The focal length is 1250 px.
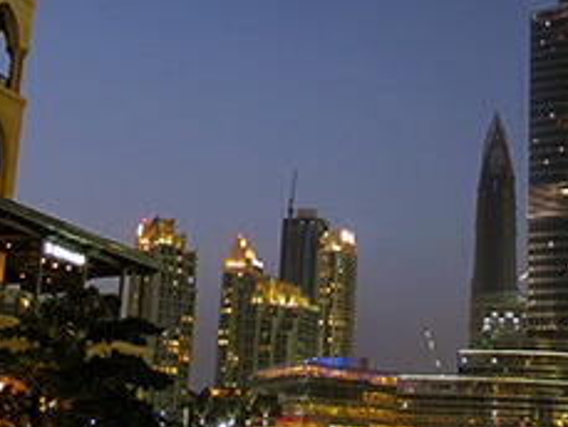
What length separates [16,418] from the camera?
111ft

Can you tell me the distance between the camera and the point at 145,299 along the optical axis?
179 feet

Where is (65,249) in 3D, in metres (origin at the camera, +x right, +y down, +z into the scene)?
(-7.82, 1.25, 46.44)

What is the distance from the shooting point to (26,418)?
3426cm

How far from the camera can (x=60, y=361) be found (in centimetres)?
3357

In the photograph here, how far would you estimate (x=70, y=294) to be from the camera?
114ft

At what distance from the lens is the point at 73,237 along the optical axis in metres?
44.9

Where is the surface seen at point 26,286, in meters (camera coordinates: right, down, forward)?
(-10.17, 2.84, 51.36)

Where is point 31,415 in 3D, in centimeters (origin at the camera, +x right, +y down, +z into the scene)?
(-650, 520, 3376)

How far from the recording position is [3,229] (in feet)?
144

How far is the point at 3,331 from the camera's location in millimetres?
34375

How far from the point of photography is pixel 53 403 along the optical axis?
1376 inches
